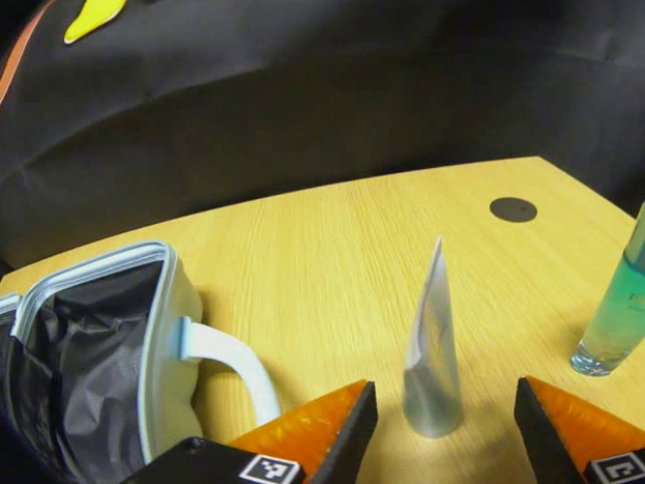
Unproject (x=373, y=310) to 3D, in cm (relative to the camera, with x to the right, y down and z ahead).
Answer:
(3.5, 5.6, 23.3)

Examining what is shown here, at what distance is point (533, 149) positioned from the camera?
1.236 ft

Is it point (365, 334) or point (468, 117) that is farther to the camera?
point (468, 117)

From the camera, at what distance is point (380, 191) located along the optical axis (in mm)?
376

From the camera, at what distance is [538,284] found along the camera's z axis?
0.692ft

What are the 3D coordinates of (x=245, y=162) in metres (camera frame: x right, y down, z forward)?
(-0.100, -0.106, 0.388)

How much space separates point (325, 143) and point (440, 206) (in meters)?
0.161

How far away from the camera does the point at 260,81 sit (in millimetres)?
321

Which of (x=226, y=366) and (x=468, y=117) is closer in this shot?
(x=226, y=366)

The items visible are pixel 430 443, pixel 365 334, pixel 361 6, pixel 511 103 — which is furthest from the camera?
pixel 511 103

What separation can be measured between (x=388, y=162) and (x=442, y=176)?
7.2 cm

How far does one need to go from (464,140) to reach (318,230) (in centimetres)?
23.1

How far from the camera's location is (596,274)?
0.200 m

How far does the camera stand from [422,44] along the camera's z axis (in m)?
0.296

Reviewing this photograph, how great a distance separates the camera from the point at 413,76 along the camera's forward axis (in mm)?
323

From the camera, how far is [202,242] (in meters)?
0.369

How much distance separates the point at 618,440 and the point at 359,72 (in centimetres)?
39.3

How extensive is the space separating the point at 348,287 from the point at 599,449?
21.6 centimetres

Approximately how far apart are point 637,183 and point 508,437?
0.550m

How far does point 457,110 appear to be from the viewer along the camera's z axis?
35.0 cm

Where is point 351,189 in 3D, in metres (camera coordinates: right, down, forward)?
(0.033, -0.071, 0.391)

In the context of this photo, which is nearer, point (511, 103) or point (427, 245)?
point (427, 245)

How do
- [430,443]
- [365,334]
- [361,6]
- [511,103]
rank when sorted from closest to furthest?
1. [430,443]
2. [365,334]
3. [361,6]
4. [511,103]
